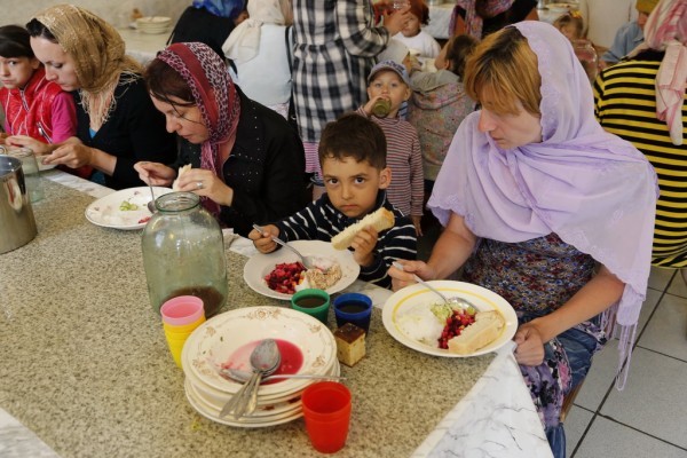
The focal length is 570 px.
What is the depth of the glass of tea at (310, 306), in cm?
126.2
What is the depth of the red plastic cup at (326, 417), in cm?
93.7
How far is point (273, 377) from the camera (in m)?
1.021
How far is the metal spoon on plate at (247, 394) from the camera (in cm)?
100.4
